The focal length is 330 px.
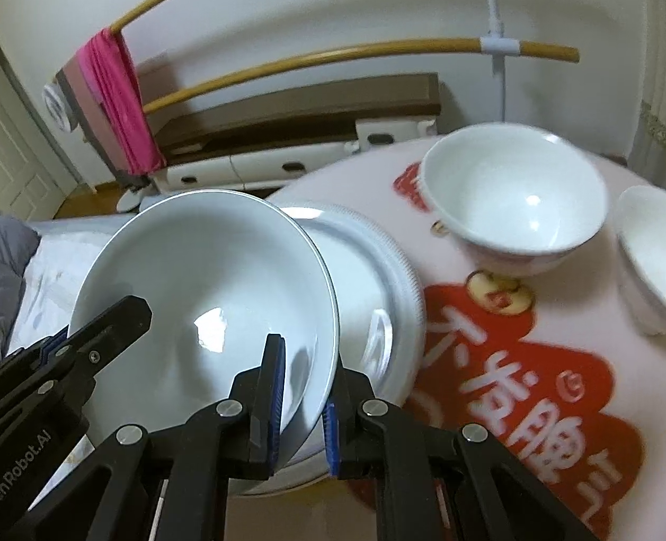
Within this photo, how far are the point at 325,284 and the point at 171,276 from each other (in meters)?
0.078

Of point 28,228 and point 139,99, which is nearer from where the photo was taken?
point 28,228

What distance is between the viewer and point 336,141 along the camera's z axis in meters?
1.201

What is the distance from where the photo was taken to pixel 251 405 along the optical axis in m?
0.078

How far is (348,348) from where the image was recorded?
0.190 meters

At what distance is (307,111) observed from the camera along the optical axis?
115.3 cm

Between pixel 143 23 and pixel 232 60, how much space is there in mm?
597

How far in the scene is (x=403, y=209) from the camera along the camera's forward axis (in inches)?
10.93

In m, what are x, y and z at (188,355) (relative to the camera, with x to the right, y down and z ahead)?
(-0.066, 0.040, 0.137)

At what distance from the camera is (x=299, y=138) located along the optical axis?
1264 mm

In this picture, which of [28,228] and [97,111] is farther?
[97,111]

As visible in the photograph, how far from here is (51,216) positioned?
2488 mm

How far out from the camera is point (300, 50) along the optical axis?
1.194 meters

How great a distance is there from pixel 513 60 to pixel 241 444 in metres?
1.539

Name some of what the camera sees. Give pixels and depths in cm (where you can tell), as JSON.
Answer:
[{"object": "round table", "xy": [569, 389]}, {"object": "larger white bowl", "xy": [514, 209], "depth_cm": 22.0}]

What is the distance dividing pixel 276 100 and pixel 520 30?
1.123m

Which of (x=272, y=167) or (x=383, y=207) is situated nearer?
(x=383, y=207)

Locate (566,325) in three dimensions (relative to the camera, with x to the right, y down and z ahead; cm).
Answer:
(16.1, 3.8, 18.0)
